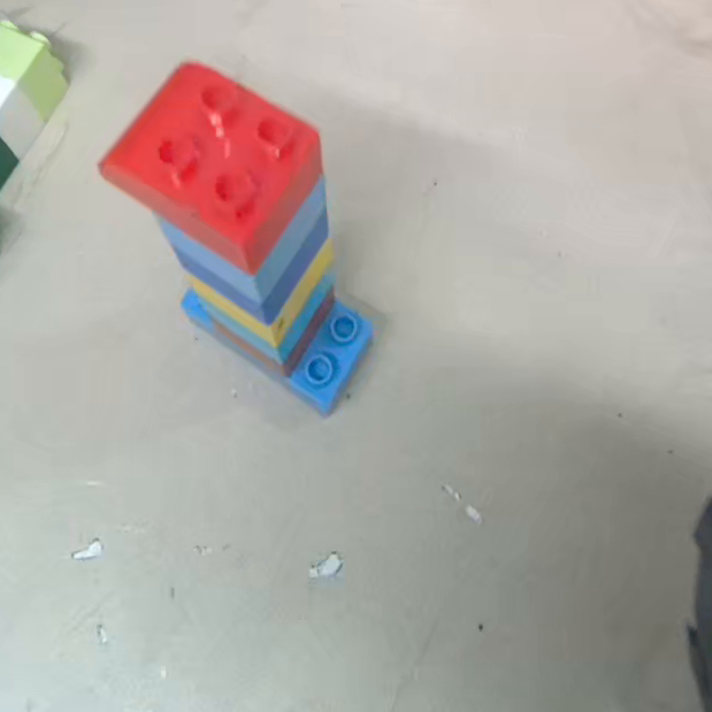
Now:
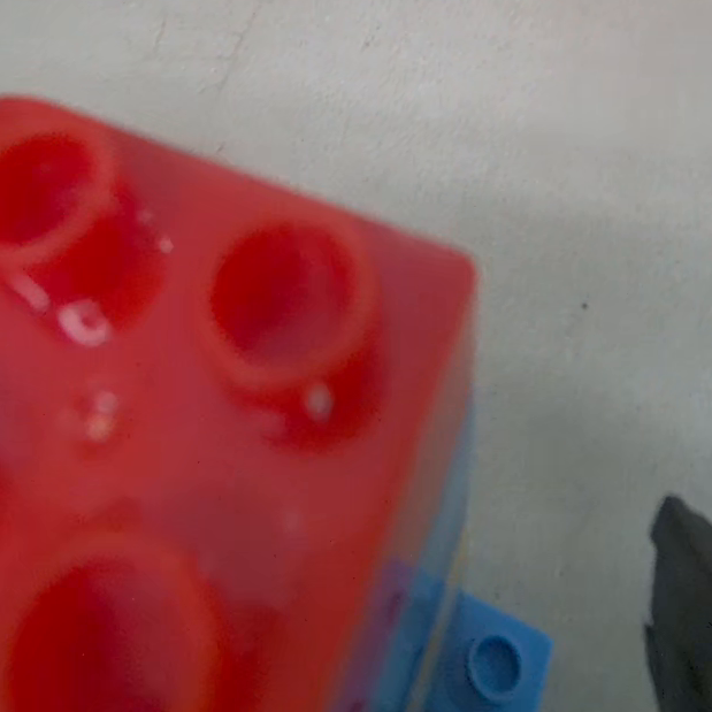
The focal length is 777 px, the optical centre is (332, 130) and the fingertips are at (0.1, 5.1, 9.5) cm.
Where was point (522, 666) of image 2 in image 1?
[354, 332]
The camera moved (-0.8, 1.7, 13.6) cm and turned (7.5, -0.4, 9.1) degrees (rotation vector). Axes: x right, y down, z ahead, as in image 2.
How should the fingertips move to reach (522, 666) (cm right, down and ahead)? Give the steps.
Same point in image 1: (354, 332)
Lens distortion: small
Without the rotation = (354, 332) rotated by (-7.5, 0.4, -9.1) degrees = (402, 438)
Parallax in y = 438 - 666 = -228 px
Pixels from centre = 438 - 130 = 308 px
Depth = (focal length * move down - pixels from centre * move ahead) / parallax = (777 * 1.7 - 308 * 13.6) / (-228) = (1320.9 - 4188.8) / (-228) = -2867.9 / (-228) = 12.6 cm
Right of the camera: about 3.1 cm
Down from the camera: about 8.1 cm
From the fingertips = (right, down, depth) - fingertips = (3.1, 8.1, 12.6) - (0.1, 5.1, 9.5) = (3.0, 3.0, 3.1) cm
Between the fingers? no
